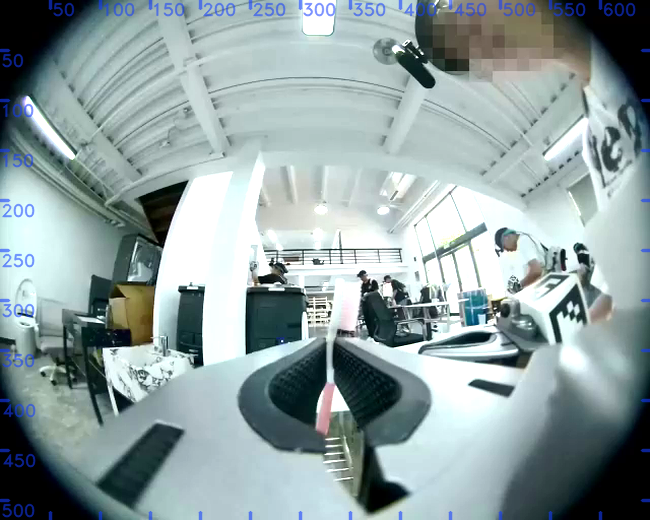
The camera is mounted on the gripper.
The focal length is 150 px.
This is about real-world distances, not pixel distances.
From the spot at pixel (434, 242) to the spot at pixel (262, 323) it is 632.3 cm.
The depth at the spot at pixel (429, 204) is 500.3 cm.
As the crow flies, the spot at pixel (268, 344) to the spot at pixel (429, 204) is 648.7 cm.
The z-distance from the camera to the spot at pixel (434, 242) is 520.0 cm.
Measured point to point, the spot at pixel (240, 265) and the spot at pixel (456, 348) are 121.0 cm apart.
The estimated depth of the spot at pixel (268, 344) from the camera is 108.6 cm.
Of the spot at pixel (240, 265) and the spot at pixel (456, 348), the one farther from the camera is the spot at pixel (240, 265).
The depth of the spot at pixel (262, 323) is 112.9 cm.
